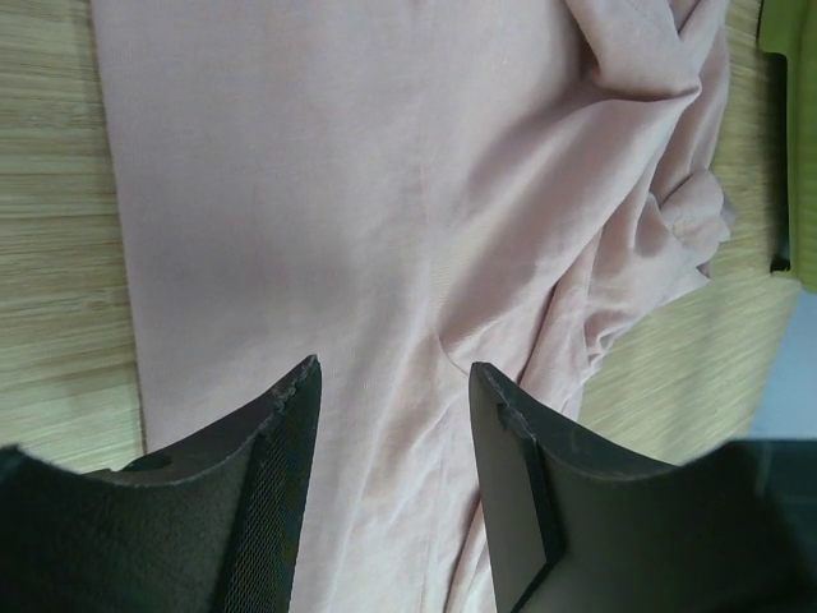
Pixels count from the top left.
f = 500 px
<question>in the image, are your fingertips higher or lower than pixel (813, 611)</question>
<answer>The fingertips are higher in the image.</answer>
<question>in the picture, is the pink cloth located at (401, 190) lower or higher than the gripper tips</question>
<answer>The pink cloth located at (401, 190) is higher in the picture.</answer>
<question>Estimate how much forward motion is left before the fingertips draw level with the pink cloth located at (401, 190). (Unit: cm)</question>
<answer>Around 5.8 centimeters to go.</answer>
